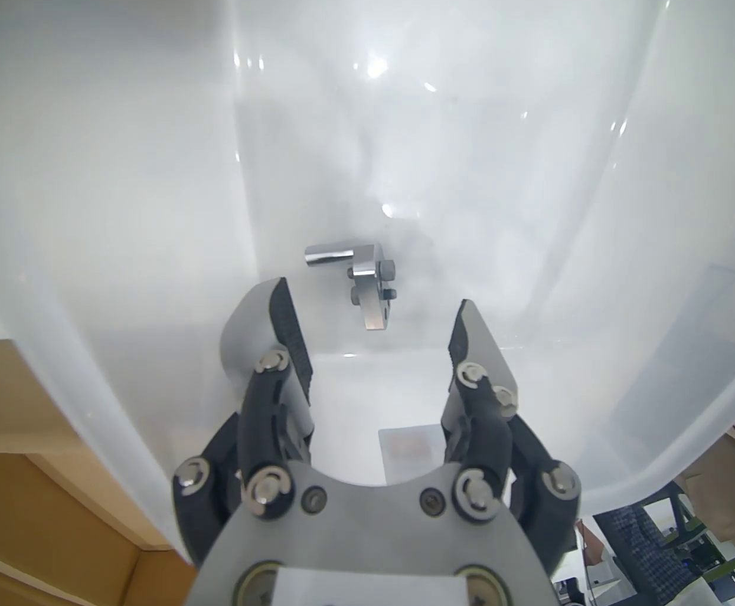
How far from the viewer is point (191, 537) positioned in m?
0.060

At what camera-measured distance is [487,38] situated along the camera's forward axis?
10.6cm

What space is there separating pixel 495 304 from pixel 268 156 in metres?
0.153

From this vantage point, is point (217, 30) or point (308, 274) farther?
point (308, 274)

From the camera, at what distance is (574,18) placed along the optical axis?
0.106 m

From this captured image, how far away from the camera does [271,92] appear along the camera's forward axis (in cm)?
10.4

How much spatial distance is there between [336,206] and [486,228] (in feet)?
0.265

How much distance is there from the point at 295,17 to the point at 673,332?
0.324 meters

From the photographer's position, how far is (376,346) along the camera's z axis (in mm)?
181

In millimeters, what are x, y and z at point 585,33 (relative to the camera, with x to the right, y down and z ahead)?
(94, -116, 109)

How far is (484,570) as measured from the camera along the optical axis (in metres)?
0.048

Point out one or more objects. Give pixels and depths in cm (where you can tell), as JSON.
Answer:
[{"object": "stubby round pin", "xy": [329, 255], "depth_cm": 13.1}, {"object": "clear plastic tub", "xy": [134, 286]}]

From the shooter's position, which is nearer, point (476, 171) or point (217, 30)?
point (217, 30)

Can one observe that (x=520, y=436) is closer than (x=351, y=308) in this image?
Yes

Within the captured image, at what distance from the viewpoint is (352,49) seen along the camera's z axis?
10.2 centimetres

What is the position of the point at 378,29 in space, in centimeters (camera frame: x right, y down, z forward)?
(0.4, -10.1, 10.0)

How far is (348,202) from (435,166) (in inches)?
1.69

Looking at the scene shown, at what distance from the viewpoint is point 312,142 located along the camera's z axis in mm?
115
